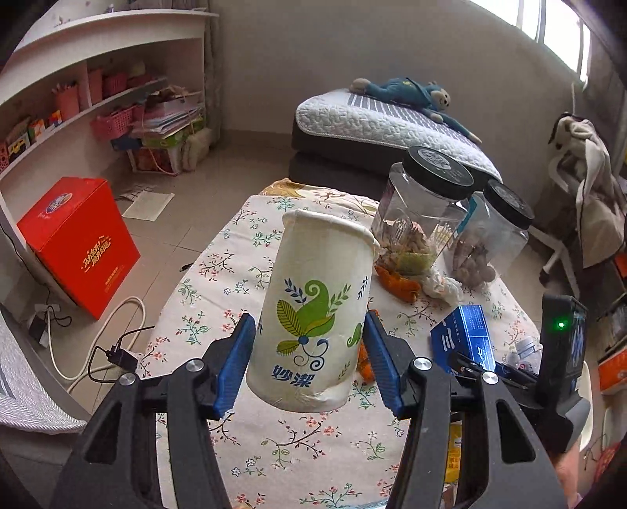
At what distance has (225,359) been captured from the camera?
0.258 feet

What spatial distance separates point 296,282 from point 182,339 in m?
0.223

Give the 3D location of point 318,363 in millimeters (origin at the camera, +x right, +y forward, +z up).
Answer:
(4, 87, -40)

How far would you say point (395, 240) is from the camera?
306 millimetres

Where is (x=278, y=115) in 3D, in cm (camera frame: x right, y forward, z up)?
(-14.6, 102.7, 70.4)

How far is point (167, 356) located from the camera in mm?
222

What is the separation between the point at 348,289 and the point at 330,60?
112.3 centimetres

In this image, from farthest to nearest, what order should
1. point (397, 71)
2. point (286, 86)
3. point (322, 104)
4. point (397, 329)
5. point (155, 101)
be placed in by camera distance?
point (286, 86) → point (397, 71) → point (155, 101) → point (322, 104) → point (397, 329)

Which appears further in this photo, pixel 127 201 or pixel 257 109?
pixel 257 109

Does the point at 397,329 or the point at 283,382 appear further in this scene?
the point at 397,329

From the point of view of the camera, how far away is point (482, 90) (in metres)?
0.684

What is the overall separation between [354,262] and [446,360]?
0.752ft

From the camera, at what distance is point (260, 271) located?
0.316m

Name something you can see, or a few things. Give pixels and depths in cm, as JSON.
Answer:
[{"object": "paper cup", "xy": [314, 309], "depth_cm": 8.6}]

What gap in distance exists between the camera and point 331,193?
0.426 m

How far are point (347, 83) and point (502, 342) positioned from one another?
3.581 feet

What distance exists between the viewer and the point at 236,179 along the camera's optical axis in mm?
938

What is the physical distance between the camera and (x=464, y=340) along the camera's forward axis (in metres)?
0.214
